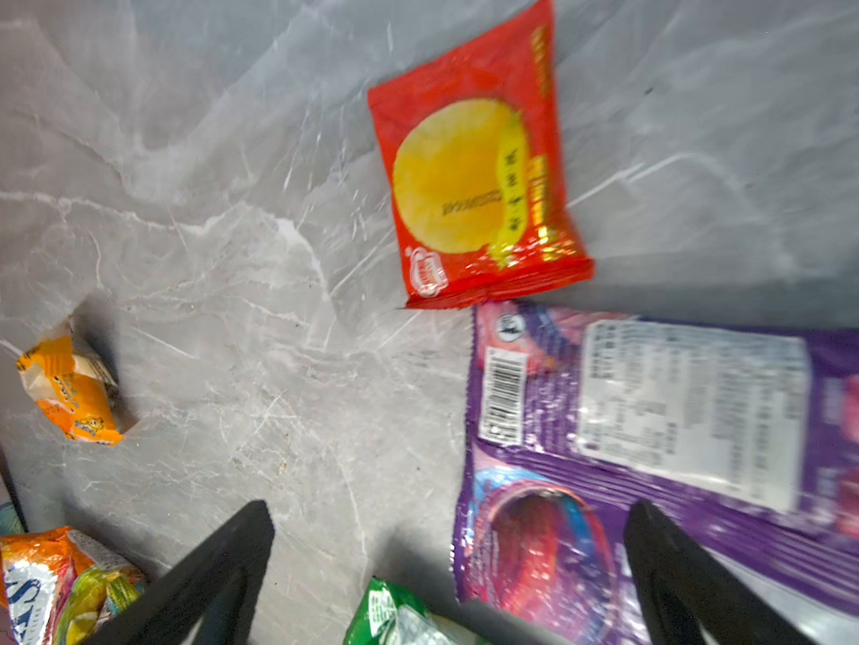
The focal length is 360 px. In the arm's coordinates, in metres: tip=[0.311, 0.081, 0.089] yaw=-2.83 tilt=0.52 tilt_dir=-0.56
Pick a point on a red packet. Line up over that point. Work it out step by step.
Red packet: pixel (464, 117)
Going straight down, the gripper lands at: (500, 434)
Offset right in the picture ≈ -0.017 m
Offset up in the picture ≈ 0.123 m
Picture right, in the arm's axes = (cos(yaw), sin(yaw)) = (cos(-2.83), sin(-2.83)) = (-0.952, -0.307)
Picture up, in the arm's axes = (-sin(yaw), cos(yaw)) = (0.307, -0.952)
Move = offset right × picture right + offset up × picture up = -0.017 × (-0.952, -0.307) + 0.123 × (0.307, -0.952) = (0.054, -0.112) m
Goal = tip + move = (0.311, 0.081) + (0.054, -0.112) = (0.365, -0.031) m
Distance to move = √(0.054² + (-0.112)²) = 0.124 m
Lined up already (within 0.02 m)? 0.124 ≥ 0.02, so no
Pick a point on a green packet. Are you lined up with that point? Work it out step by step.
Green packet: pixel (392, 619)
Going straight down, the gripper lands at: (500, 434)
Offset right in the picture ≈ -0.050 m
Offset up in the picture ≈ -0.089 m
Picture right, in the arm's axes = (cos(yaw), sin(yaw)) = (cos(-2.83), sin(-2.83)) = (-0.952, -0.307)
Picture up, in the arm's axes = (-sin(yaw), cos(yaw)) = (0.307, -0.952)
Move = offset right × picture right + offset up × picture up = -0.050 × (-0.952, -0.307) + (-0.089) × (0.307, -0.952) = (0.020, 0.100) m
Goal = tip + move = (0.311, 0.081) + (0.020, 0.100) = (0.331, 0.181) m
Distance to move = √(0.020² + 0.100²) = 0.102 m
Lined up (within 0.02 m)? 0.102 ≥ 0.02, so no
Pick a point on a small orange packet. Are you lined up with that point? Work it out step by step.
Small orange packet: pixel (63, 372)
Going straight down, the gripper lands at: (500, 434)
Offset right in the picture ≈ -0.284 m
Offset up in the picture ≈ 0.004 m
Picture right, in the arm's axes = (cos(yaw), sin(yaw)) = (cos(-2.83), sin(-2.83)) = (-0.952, -0.307)
Picture up, in the arm's axes = (-sin(yaw), cos(yaw)) = (0.307, -0.952)
Move = offset right × picture right + offset up × picture up = -0.284 × (-0.952, -0.307) + 0.004 × (0.307, -0.952) = (0.272, 0.083) m
Goal = tip + move = (0.311, 0.081) + (0.272, 0.083) = (0.583, 0.164) m
Distance to move = √(0.272² + 0.083²) = 0.284 m
Lined up (within 0.02 m)? 0.284 ≥ 0.02, so no
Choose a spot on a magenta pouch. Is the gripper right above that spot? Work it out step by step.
Magenta pouch: pixel (786, 439)
Going straight down, the gripper lands at: (500, 434)
Offset right in the picture ≈ 0.087 m
Offset up in the picture ≈ 0.016 m
Picture right, in the arm's axes = (cos(yaw), sin(yaw)) = (cos(-2.83), sin(-2.83)) = (-0.952, -0.307)
Picture up, in the arm's axes = (-sin(yaw), cos(yaw)) = (0.307, -0.952)
Move = offset right × picture right + offset up × picture up = 0.087 × (-0.952, -0.307) + 0.016 × (0.307, -0.952) = (-0.078, -0.042) m
Goal = tip + move = (0.311, 0.081) + (-0.078, -0.042) = (0.233, 0.039) m
Distance to move = √((-0.078)² + (-0.042)²) = 0.089 m
Lined up (within 0.02 m)? 0.089 ≥ 0.02, so no
